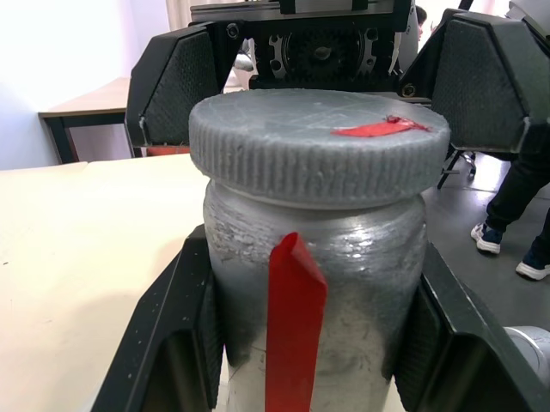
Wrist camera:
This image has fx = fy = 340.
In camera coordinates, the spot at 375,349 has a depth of 2.6 inches.
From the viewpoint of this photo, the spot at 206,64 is 4.0 inches away.
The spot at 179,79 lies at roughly 3.2 inches from the camera.
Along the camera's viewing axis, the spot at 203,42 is 4.0 inches out.
